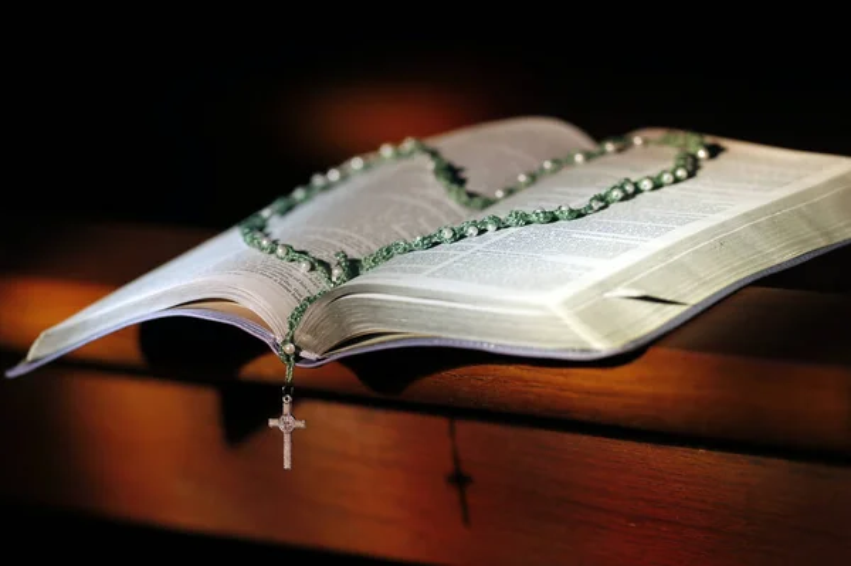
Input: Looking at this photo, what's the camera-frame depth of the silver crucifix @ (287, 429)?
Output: 561 millimeters
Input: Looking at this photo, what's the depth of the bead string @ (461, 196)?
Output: 671 millimeters
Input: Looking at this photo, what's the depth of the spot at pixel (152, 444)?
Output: 644 millimeters
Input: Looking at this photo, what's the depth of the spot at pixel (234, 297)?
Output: 559 millimeters
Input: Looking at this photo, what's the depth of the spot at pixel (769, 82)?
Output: 863 millimeters
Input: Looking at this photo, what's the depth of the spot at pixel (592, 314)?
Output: 512 millimeters
